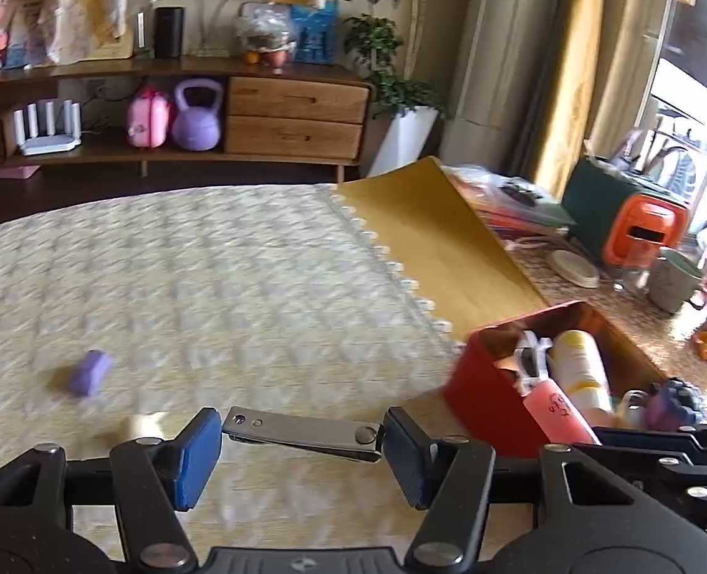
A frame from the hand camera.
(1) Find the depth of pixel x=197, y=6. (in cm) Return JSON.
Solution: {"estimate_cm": 155.5}
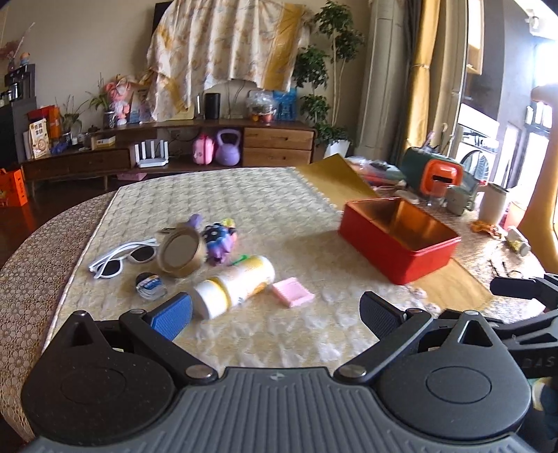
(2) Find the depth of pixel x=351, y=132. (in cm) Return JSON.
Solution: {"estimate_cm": 199.2}
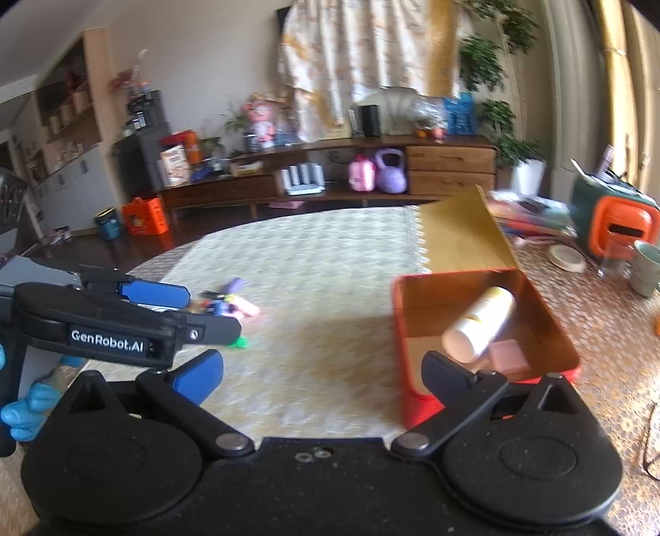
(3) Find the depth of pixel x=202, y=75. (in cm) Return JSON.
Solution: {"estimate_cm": 191.4}
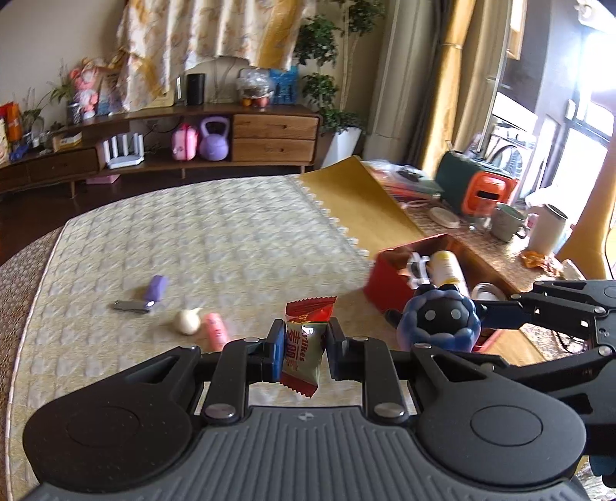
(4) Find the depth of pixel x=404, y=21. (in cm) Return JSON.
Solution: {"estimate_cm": 124.8}
